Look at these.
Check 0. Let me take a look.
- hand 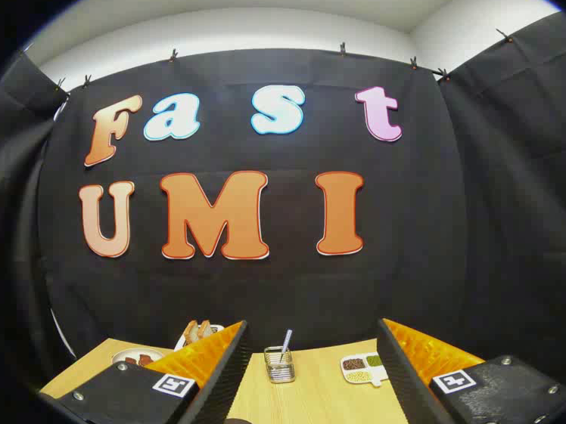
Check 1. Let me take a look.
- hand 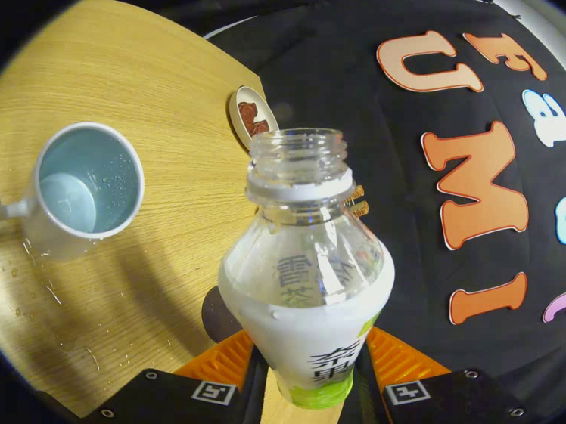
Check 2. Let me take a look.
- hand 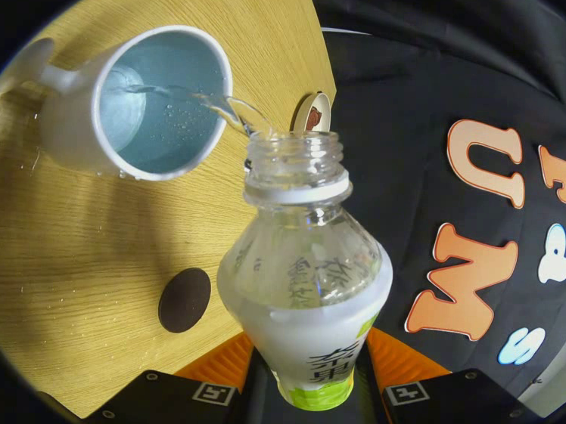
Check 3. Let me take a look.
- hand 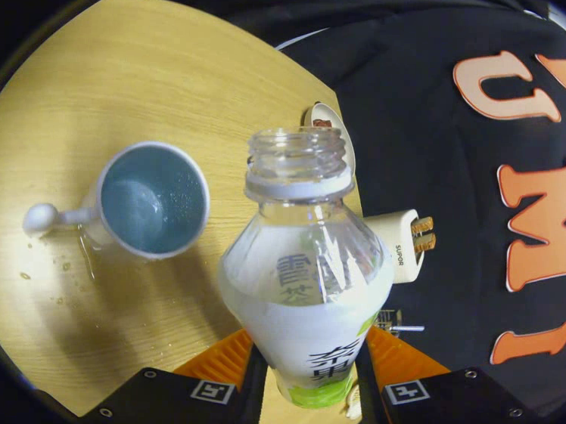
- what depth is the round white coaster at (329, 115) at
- 59.5 cm
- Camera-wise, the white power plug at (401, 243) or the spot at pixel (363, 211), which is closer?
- the white power plug at (401, 243)
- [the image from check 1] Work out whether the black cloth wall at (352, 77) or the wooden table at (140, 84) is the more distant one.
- the black cloth wall
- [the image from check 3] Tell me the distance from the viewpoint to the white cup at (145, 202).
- 22.1 cm
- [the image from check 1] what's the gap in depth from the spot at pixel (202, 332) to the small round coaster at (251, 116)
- 30.2 cm
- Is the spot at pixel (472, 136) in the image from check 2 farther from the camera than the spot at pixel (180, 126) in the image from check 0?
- no
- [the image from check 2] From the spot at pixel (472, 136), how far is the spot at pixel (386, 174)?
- 35.4 cm
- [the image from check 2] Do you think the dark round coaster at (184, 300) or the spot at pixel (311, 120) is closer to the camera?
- the dark round coaster at (184, 300)
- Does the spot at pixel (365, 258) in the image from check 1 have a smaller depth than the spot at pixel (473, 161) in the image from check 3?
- yes
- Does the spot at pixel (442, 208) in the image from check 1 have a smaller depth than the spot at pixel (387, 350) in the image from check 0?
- no
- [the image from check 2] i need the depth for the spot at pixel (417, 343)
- 51.8 cm
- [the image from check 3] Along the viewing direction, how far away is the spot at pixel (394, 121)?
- 64.3 cm
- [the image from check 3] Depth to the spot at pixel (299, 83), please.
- 55.7 cm
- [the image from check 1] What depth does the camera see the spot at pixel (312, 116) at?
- 69.4 cm
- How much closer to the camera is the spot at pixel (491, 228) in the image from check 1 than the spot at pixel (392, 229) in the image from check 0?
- 26.2 cm
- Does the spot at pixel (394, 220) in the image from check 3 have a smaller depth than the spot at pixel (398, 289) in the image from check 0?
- yes
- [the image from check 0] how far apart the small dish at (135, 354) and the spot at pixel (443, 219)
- 122.1 cm
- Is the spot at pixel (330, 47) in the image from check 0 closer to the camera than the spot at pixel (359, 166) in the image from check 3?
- no
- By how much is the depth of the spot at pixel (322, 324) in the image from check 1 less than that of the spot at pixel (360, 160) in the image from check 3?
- 64.4 cm
